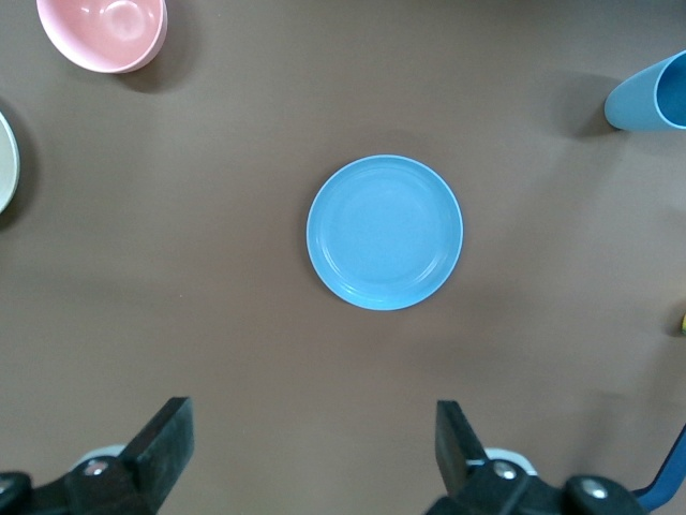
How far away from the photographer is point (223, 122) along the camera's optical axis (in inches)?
20.53

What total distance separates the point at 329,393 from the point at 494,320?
0.253m

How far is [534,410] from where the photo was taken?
598mm

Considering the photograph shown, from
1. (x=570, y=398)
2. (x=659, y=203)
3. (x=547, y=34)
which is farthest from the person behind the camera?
(x=570, y=398)

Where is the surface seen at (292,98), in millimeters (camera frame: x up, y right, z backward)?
(201, -67, -516)

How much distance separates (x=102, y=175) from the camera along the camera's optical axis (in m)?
0.534

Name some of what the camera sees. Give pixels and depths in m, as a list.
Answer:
- flat round blue plate (385, 232): 0.544 m

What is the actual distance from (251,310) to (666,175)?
0.576m

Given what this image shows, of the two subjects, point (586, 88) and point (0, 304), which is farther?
point (0, 304)

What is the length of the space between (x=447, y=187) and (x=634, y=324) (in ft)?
1.095

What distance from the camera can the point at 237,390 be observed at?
0.592m

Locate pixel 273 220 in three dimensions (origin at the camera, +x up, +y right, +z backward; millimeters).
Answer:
(51, -94, -545)

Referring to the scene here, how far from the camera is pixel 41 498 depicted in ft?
0.330

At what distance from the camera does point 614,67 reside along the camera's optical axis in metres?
0.509

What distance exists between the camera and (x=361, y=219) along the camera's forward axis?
54.0cm

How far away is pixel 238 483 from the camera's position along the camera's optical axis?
2.040 feet

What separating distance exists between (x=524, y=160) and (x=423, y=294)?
216mm
